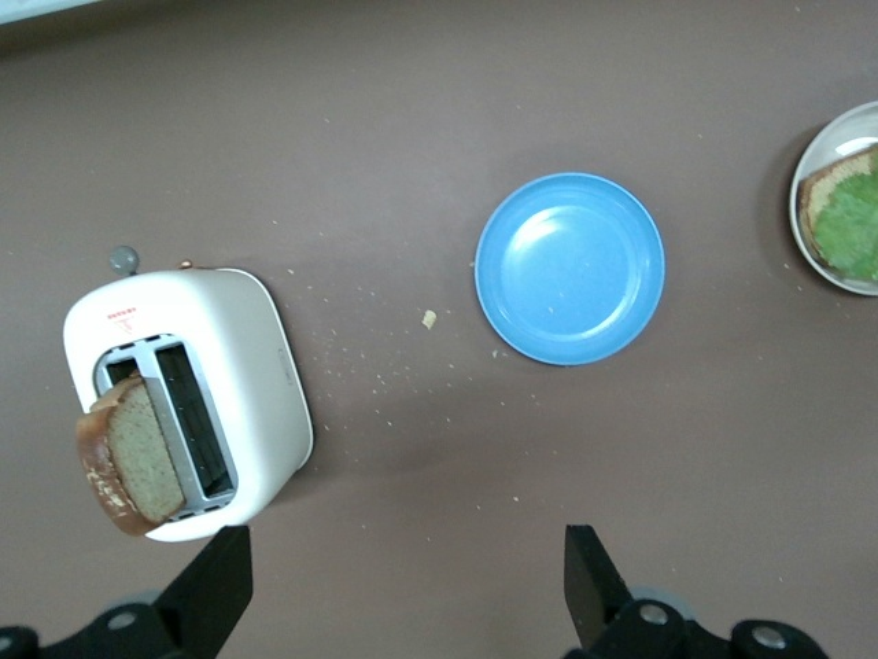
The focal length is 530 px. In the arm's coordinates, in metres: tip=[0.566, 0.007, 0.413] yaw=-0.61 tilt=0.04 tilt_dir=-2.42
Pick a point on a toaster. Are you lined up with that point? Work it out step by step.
Toaster: at (199, 330)
Where the gripper would land: (438, 343)
Offset right in the picture ≈ -0.183 m
Offset up in the picture ≈ 0.038 m
Picture right, in the arm's axes = (cos(yaw), sin(yaw)) = (cos(-0.61), sin(-0.61)) = (0.820, -0.573)
Picture up, in the arm's axes = (-sin(yaw), cos(yaw)) = (0.573, 0.820)
Move = offset right · picture right + offset up · picture up = -0.183 · (0.820, -0.573) + 0.038 · (0.573, 0.820) = (-0.128, 0.136) m
Goal = tip + move = (0.566, 0.007) + (-0.128, 0.136) = (0.438, 0.143) m
Length of the move = √((-0.128)² + 0.136²) = 0.187 m
Lined up (within 0.02 m)? 0.187 ≥ 0.02, so no
